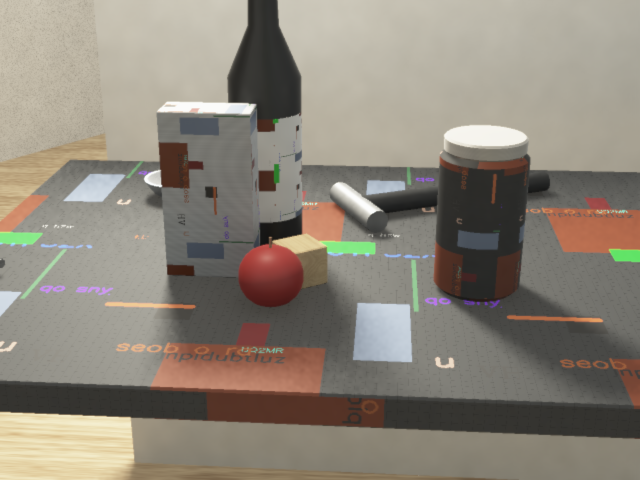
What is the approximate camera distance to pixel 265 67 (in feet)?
2.96

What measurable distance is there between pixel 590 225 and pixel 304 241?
0.36 m

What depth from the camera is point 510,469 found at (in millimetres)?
1689

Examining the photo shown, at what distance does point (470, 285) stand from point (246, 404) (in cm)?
25.7

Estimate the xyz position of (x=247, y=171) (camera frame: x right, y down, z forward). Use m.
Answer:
(-0.070, -0.066, 0.880)

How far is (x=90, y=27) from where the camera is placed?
377.7 cm

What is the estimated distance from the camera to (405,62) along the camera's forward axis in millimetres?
1427

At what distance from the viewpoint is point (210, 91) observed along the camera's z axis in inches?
57.75

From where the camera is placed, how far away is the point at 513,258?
0.86 metres

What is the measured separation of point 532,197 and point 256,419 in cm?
56.6

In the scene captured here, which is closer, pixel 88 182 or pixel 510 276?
pixel 510 276

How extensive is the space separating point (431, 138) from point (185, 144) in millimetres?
672

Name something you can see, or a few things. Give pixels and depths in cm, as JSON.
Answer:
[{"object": "jar", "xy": [481, 212], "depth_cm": 83.2}]

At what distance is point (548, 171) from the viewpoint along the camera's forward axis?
4.120 feet

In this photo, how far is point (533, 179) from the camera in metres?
1.15

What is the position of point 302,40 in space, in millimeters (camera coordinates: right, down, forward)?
(-27, -311, 1426)

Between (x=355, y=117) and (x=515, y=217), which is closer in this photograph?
(x=515, y=217)

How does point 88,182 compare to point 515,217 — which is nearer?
point 515,217
